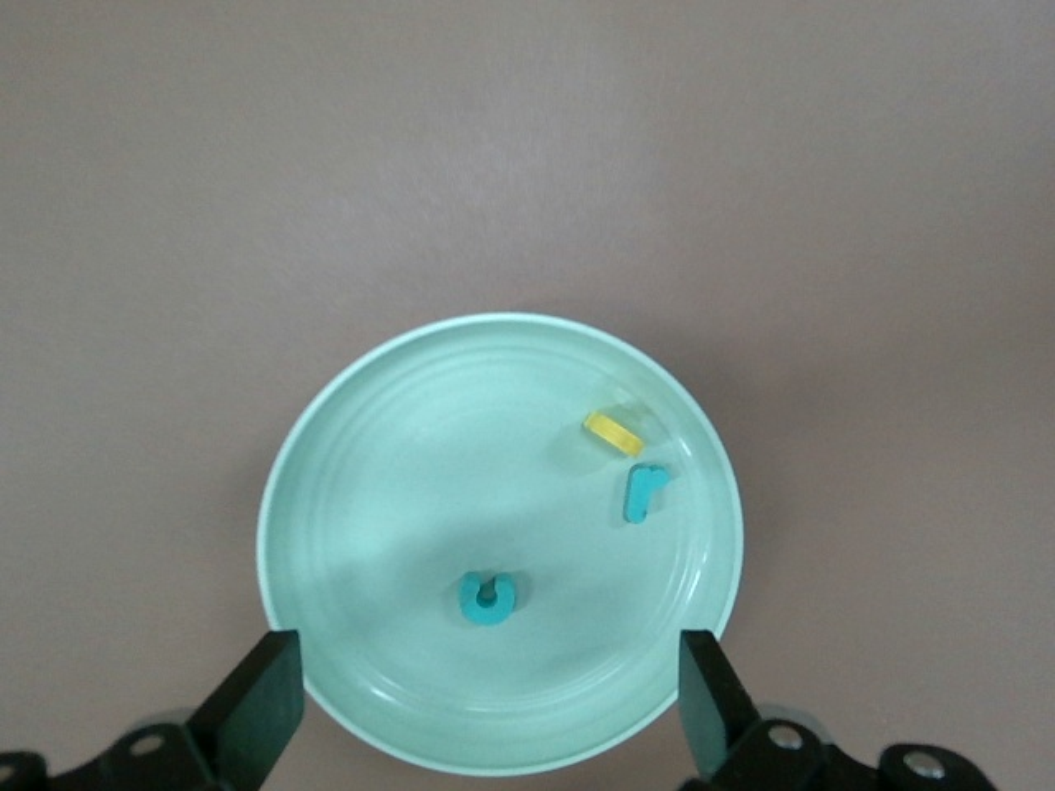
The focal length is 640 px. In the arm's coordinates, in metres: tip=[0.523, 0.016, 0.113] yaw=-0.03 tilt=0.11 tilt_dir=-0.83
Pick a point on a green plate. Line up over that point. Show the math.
Green plate: pixel (445, 462)
Where the gripper would land: (488, 502)
Gap right in the image ≈ -0.018 m
Gap up in the image ≈ 0.018 m
Image right, in the arm's axes = (cos(yaw), sin(yaw)) = (cos(-0.03), sin(-0.03)) = (1.000, -0.030)
Image up, in the arm's axes = (-sin(yaw), cos(yaw)) = (0.030, 1.000)
Move = gap right * image right + gap up * image up = -0.018 * (1.000, -0.030) + 0.018 * (0.030, 1.000) = (-0.017, 0.019) m
Goal = tip + move = (0.523, 0.016) + (-0.017, 0.019) = (0.506, 0.035) m
Length of the move = sqrt((-0.017)^2 + 0.019^2) = 0.025 m
Lined up already (within 0.02 m)? 0.025 >= 0.02, so no
